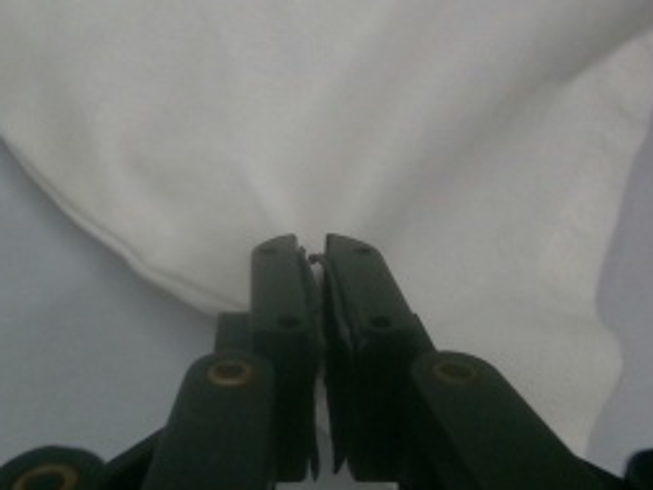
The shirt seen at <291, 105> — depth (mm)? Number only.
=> 154
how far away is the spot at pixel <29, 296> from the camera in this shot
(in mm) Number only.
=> 118
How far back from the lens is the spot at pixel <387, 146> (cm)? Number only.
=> 15.1
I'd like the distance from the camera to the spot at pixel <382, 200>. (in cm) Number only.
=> 14.1
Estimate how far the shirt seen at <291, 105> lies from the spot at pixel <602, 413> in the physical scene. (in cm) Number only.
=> 10.9
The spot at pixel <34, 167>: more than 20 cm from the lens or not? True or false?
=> False.
